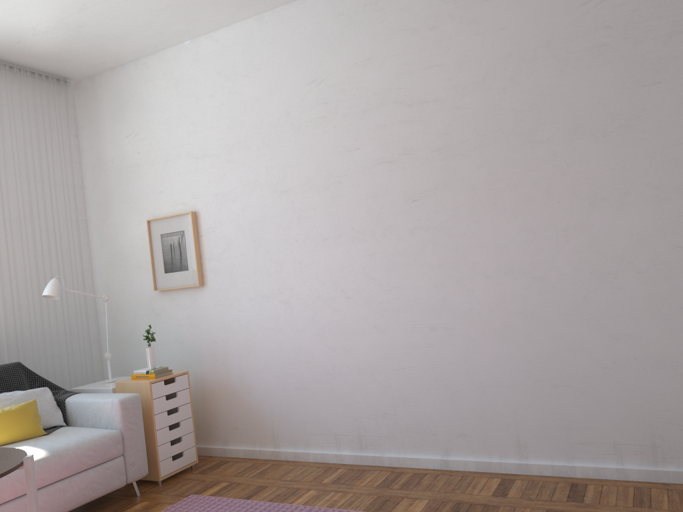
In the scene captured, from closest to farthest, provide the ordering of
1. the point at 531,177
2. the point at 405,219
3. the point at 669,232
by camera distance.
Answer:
1. the point at 669,232
2. the point at 531,177
3. the point at 405,219

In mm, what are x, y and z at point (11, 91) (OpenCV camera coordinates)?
(-2299, -1218, 4123)

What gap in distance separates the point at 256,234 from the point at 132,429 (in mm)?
1418

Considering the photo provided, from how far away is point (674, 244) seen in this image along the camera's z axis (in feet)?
9.20

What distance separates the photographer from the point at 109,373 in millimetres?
4120

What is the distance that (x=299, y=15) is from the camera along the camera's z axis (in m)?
3.71

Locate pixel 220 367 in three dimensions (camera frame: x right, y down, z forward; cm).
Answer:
(-84, 70, 411)

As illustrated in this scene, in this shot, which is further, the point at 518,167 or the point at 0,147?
the point at 0,147

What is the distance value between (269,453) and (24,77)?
3152 millimetres

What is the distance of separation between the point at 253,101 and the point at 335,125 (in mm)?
644

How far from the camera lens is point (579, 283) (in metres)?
3.00

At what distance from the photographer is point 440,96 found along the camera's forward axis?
10.8 feet

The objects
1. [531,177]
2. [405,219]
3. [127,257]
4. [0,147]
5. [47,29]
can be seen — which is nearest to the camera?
[531,177]

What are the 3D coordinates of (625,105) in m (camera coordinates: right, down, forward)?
(1.38, -0.78, 2.88)

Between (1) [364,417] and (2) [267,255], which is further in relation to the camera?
(2) [267,255]

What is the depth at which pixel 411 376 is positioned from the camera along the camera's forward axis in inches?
136

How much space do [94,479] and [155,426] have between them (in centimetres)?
52

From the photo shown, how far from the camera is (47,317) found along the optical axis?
4.19 m

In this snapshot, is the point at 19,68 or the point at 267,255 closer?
the point at 267,255

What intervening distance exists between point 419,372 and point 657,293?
1.31m

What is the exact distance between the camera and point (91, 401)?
3495 mm

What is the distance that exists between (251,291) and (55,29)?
81.4 inches

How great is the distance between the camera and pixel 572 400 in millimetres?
3042
